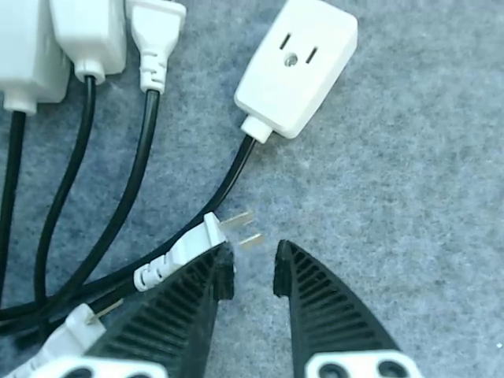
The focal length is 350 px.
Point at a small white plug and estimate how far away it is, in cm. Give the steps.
Position in the image: (298, 62)
Opposite edges: (258, 49), (327, 92)
Apparent size = sqrt((327 - 258)^2 + (92 - 49)^2) = 81 px
Real size ≈ 3.1 cm
Depth = focal length * real size / apparent size = 350 * 3.1 / 81 = 13.4 cm
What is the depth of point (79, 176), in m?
0.148
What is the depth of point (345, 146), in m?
0.148
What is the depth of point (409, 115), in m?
0.150
